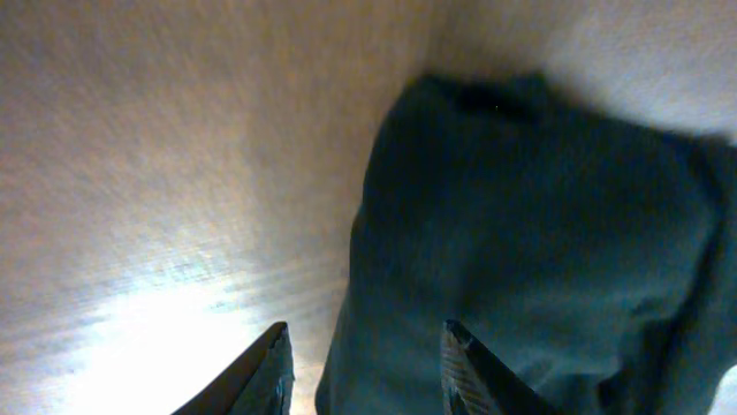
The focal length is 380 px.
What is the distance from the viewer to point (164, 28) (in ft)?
0.465

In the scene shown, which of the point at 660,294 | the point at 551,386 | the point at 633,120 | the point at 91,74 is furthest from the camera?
the point at 551,386

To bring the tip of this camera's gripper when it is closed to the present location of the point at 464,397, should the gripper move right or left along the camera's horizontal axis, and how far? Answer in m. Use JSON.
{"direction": "right", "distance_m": 0.020}

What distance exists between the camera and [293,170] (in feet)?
0.536

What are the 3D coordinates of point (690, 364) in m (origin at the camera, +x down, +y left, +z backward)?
(0.086, -0.175, -0.203)

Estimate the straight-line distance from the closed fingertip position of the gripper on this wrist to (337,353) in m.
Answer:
0.101

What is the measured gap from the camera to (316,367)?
200 mm

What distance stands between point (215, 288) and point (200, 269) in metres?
0.012

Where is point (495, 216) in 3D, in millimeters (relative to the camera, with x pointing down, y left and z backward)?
(4, -56, -168)

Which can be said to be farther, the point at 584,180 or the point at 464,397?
the point at 584,180

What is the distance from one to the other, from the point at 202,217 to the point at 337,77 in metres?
0.086

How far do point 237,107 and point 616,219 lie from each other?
0.176 m

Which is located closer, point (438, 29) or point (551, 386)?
point (438, 29)

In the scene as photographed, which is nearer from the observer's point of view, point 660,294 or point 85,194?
point 85,194

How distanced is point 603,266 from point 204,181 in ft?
0.613

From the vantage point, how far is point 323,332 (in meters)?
0.193

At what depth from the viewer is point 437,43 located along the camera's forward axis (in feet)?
0.493

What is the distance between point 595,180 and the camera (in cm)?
16.8

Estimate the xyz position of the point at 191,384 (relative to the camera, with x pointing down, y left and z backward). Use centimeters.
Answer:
(9.4, 9.5, -19.8)

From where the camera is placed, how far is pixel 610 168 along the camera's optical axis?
16.7 cm

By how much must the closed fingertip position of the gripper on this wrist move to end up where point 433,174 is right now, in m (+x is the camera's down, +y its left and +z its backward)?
(-0.048, -0.028, -0.066)

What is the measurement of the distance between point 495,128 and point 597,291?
0.093 metres

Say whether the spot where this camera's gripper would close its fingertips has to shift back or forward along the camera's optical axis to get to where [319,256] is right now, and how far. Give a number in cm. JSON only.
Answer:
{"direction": "forward", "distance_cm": 8.3}

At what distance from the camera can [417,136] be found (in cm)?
15.8

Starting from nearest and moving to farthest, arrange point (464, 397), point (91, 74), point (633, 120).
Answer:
point (464, 397) → point (91, 74) → point (633, 120)

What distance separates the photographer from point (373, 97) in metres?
0.156

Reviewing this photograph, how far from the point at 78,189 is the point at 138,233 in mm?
30
